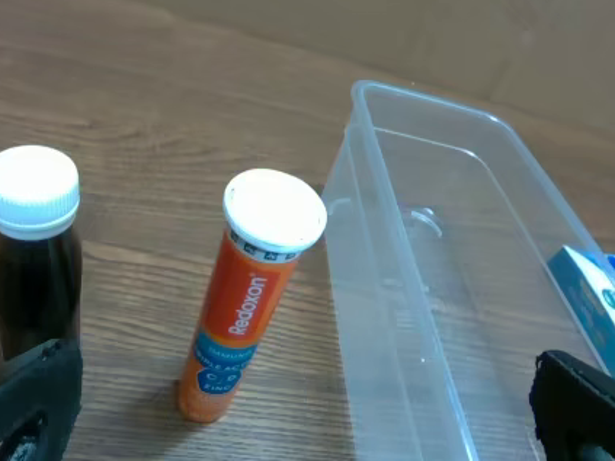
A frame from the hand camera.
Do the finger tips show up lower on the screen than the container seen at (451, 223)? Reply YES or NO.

YES.

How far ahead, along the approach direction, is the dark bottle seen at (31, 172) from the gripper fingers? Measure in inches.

Still 3.0 in.

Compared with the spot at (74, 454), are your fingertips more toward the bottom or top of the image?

The fingertips are nearer the top of the image than the spot at (74, 454).

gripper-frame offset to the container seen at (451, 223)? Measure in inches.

Measured from the fingertips in the gripper's frame, the container seen at (451, 223) lies 4.9 in right, 4.8 in down and 11.2 in forward.

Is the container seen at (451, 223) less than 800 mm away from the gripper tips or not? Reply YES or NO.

YES

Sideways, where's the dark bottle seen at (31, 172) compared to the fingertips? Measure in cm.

Roughly 9.2 cm left for the dark bottle seen at (31, 172).

